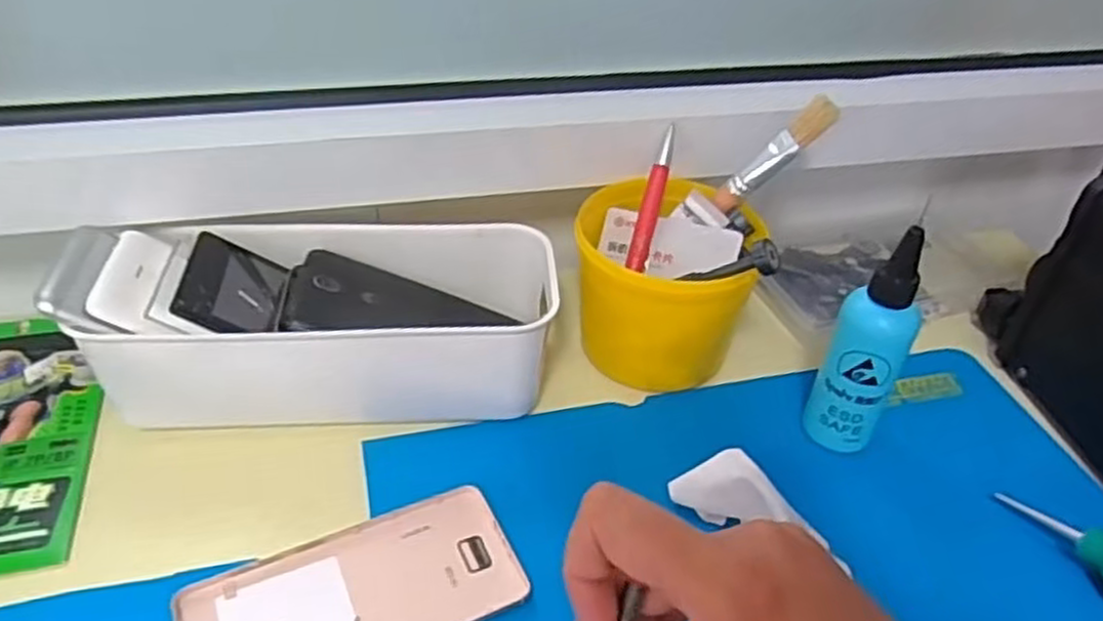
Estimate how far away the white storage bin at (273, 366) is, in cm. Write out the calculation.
Endpoints: (44, 313), (561, 301)
Actual size ≈ 29.8 cm
Size in the image = √((561 − 44)² + (313 − 301)²) = 517 px
Focal length ≈ 790 px
Distance from the camera = focal length × actual size / size in the image = 790 × 29.8 / 517 = 45.5 cm
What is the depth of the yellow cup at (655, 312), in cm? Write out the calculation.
Endpoints: (672, 177), (671, 391)
Actual size ≈ 12.9 cm
Size in the image = √((672 − 671)² + (391 − 177)²) = 214 px
Distance from the camera = focal length × actual size / size in the image = 790 × 12.9 / 214 = 47.6 cm
